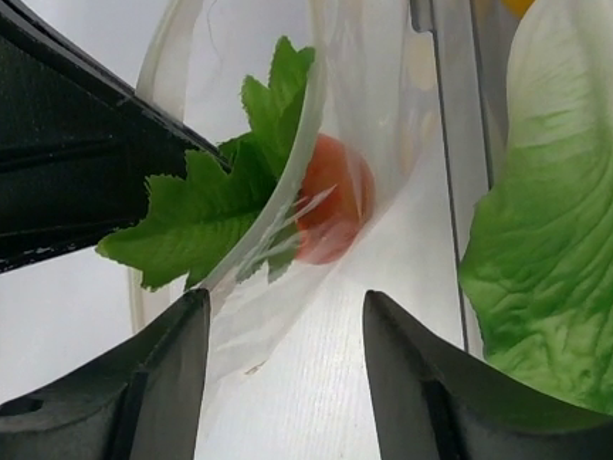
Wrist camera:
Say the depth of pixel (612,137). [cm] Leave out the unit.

18.0

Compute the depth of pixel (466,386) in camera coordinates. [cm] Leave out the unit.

8.3

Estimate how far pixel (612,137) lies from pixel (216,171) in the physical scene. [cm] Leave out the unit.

12.8

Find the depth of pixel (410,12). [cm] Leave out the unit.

21.4

